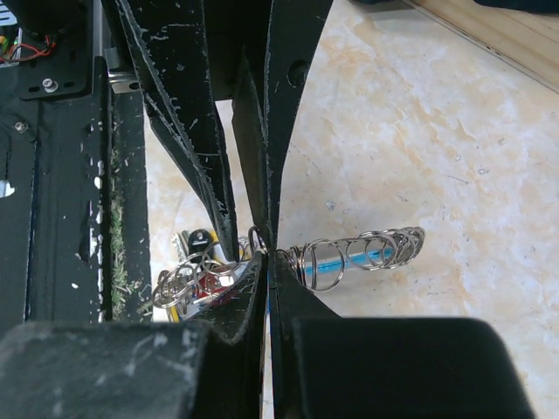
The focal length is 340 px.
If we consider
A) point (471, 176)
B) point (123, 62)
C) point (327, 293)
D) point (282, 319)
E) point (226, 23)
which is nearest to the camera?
point (282, 319)

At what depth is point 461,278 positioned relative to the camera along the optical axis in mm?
286

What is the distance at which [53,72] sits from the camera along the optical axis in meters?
0.345

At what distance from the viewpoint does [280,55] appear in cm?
10.9

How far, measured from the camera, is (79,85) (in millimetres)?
341

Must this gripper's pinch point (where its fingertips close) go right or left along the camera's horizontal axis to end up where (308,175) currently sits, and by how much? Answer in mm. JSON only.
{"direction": "right", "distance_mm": 31}

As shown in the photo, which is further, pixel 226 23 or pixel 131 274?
pixel 131 274

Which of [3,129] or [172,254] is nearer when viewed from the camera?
[172,254]

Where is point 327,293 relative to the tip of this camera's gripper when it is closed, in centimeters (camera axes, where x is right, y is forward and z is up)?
(4.3, 13.6, -4.8)

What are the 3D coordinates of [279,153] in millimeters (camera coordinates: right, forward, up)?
(0, 131, 23)

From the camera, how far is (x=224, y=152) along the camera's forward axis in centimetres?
12.4

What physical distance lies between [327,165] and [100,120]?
0.230 m

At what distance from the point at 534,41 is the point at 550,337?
0.262m

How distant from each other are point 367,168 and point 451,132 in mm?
91

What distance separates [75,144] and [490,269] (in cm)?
39.6

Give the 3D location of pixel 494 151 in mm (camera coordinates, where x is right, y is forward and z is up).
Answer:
(202, 318, 57)

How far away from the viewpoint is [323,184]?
0.313m

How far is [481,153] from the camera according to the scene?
0.319m

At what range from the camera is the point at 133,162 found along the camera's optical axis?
0.336m

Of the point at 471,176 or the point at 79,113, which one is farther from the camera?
the point at 79,113

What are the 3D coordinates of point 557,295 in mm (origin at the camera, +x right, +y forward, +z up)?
(230, 280, -69)

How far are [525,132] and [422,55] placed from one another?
12.6cm

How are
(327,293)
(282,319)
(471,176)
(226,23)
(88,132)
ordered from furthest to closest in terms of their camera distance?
1. (88,132)
2. (471,176)
3. (327,293)
4. (226,23)
5. (282,319)

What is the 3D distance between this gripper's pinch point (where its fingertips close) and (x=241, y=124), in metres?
0.061

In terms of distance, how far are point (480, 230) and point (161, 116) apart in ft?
0.913

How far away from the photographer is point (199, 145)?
11.8 cm

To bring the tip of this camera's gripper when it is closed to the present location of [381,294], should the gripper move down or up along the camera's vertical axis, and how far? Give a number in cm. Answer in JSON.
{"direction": "down", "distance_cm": 4.8}
